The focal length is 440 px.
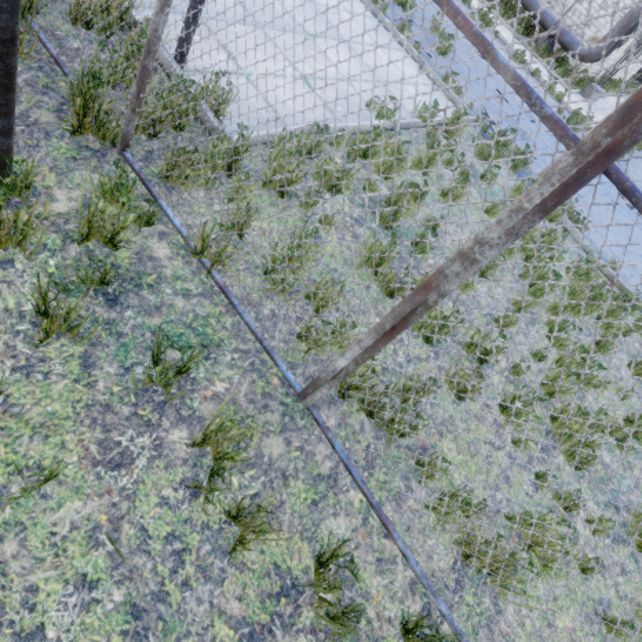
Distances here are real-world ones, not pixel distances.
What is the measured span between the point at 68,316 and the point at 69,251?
2.10 ft

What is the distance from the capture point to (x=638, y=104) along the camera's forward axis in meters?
1.21

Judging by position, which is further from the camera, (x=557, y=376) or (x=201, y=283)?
(x=557, y=376)

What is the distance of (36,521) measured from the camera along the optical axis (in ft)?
7.56

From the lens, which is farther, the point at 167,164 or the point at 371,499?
the point at 167,164

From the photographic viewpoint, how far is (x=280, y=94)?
5259 millimetres

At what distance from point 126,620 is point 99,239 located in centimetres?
221

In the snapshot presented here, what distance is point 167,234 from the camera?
344 cm

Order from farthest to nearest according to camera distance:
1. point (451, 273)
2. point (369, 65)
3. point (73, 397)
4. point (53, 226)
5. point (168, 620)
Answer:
point (369, 65)
point (53, 226)
point (73, 397)
point (168, 620)
point (451, 273)

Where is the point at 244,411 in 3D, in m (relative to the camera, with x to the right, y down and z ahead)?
(-0.48, 0.57, 3.04)

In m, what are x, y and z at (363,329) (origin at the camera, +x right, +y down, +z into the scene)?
(0.39, 0.06, 3.94)

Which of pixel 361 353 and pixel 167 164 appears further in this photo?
pixel 167 164

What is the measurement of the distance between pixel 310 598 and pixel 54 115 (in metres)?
3.83

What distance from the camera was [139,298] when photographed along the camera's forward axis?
10.1 feet

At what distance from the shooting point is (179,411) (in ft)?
9.35

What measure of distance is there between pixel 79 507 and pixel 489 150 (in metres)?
7.52

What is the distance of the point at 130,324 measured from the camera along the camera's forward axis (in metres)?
2.97

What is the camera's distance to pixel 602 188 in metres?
11.0

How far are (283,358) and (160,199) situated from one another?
1575 mm

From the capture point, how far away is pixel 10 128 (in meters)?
2.65

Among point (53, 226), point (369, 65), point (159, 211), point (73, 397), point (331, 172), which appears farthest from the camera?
point (369, 65)

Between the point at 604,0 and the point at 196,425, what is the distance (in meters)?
27.3

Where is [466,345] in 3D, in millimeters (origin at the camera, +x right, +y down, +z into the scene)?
(1514, 232, 4454)
